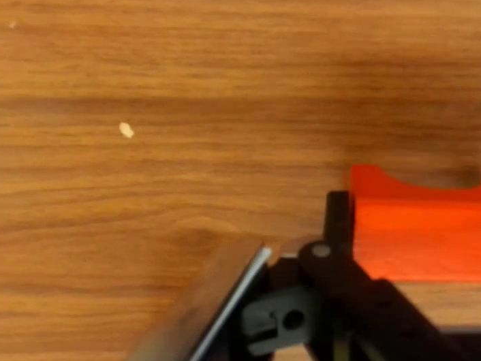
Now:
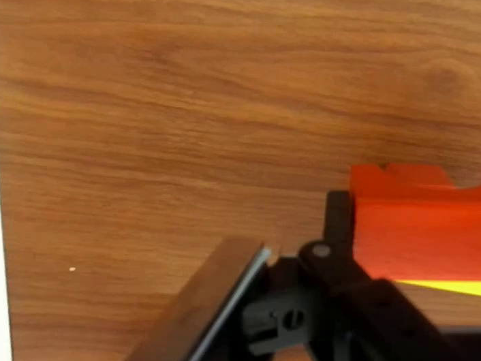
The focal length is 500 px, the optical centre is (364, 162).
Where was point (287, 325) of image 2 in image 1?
on the gripper
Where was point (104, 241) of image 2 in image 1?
out of view
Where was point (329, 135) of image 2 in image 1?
[65, 312]
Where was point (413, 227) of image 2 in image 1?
moved
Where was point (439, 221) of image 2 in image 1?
moved
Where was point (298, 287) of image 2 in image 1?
on the gripper
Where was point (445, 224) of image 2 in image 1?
moved
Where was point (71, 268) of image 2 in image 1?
out of view
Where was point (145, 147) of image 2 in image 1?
out of view
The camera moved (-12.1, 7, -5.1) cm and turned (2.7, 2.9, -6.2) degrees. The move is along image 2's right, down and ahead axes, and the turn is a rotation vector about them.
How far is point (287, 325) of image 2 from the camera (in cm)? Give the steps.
In image 1: it moves with the camera, so can't triangulate
Depth ≈ 11.7 cm
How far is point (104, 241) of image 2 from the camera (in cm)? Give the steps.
In image 1: out of view, so can't triangulate
Depth ≈ 25.5 cm
